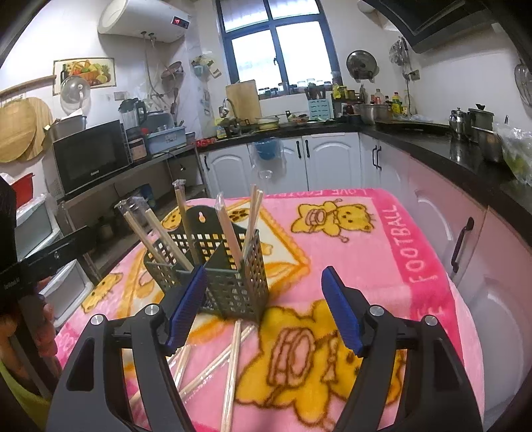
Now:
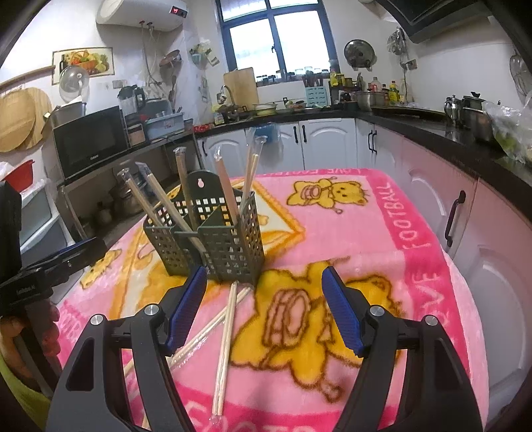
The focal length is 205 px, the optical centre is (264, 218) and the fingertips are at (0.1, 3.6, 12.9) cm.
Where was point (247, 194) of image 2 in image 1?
[251, 233]
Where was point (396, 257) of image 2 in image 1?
[403, 293]
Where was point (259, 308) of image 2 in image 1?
[264, 347]
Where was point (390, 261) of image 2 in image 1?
[397, 297]
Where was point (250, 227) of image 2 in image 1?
[253, 259]
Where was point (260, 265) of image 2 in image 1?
[265, 301]
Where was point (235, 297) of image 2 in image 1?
[239, 336]
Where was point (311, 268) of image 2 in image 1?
[317, 307]
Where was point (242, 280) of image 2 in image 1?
[246, 319]
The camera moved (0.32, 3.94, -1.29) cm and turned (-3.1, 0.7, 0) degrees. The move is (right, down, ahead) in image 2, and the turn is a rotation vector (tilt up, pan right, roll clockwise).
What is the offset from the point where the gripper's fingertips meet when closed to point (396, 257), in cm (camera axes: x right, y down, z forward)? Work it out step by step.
In image 1: (403, 293)
Lens distortion: too large to triangulate
Depth: about 25.7 cm
Right of the camera: about 20.0 cm
Down from the camera: about 6.0 cm
From the fingertips = (right, down, depth) - fingertips = (20.0, 6.0, 25.7) - (0.1, 3.6, 12.9) = (19.9, 2.4, 12.8) cm
If I closed now, would that point be between the fingertips? no
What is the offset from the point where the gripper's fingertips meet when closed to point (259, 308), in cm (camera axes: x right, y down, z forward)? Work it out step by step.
In image 1: (264, 347)
Lens distortion: too large to triangulate
Depth: about 26.0 cm
Right of the camera: about -0.6 cm
Down from the camera: about 12.3 cm
From the fingertips = (right, down, depth) - fingertips = (-0.6, 12.3, 26.0) - (0.1, 3.6, 12.9) = (-0.7, 8.7, 13.1) cm
If I closed now, would that point be between the fingertips? no
